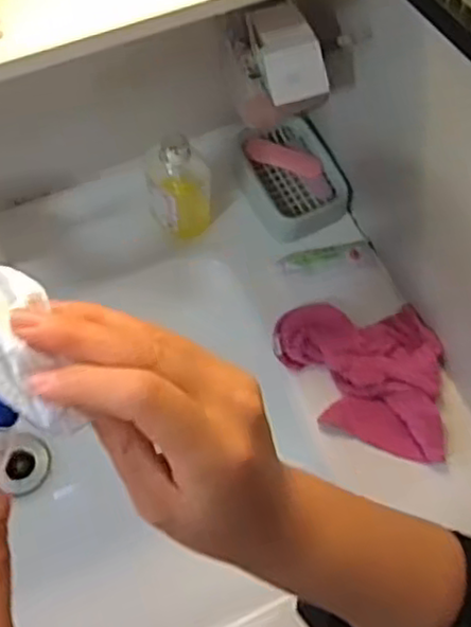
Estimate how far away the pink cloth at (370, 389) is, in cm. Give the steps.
Edge pixels: (276, 355), (444, 355)
Physical size ≈ 15.1 cm
Size in the image = 444 - 276 = 168 px
Focal length ≈ 730 px
Depth = focal length * physical size / size in the image = 730 * 15.1 / 168 = 65.6 cm
